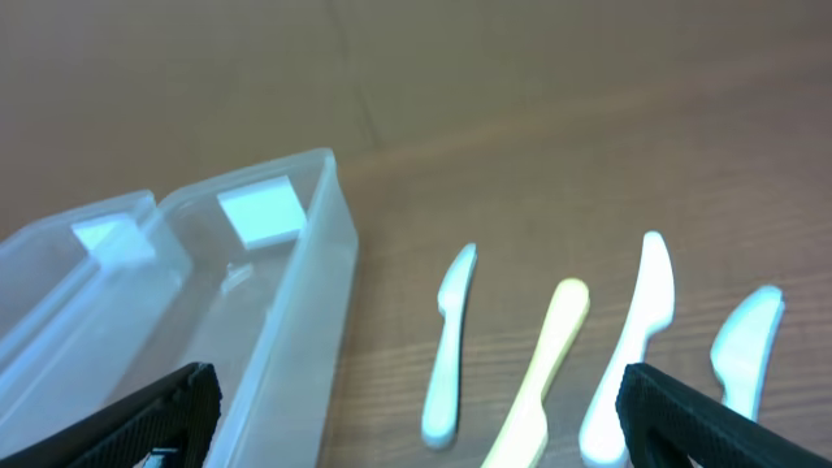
**Question:** How far should you strafe to line up with the white plastic utensil at x=602, y=443 (inches)?
**Answer:** In the left-right direction, the white plastic utensil at x=602, y=443 is displaced from the claw by 3.9 inches right.

**Question:** How far would my fingertips travel in a straight line to get to the knife at x=741, y=350 (inches)?
**Answer:** Measured from the fingertips, the knife at x=741, y=350 is 9.4 inches away.

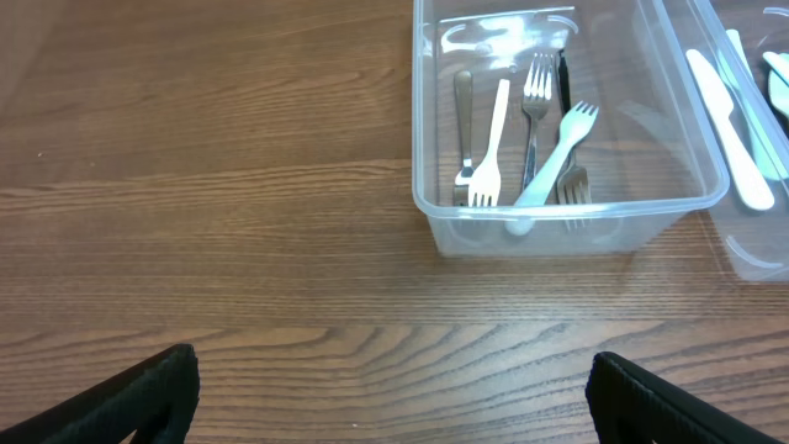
**Question:** How far should you strafe to line up with the white plastic utensil at x=580, y=119 (inches)?
**Answer:** In the left-right direction, the white plastic utensil at x=580, y=119 is displaced from the claw by 6.6 inches right.

**Question:** How far would my fingertips travel in a straight line to get to the white fork at x=486, y=179 (inches)?
**Answer:** Measured from the fingertips, the white fork at x=486, y=179 is 11.2 inches away.

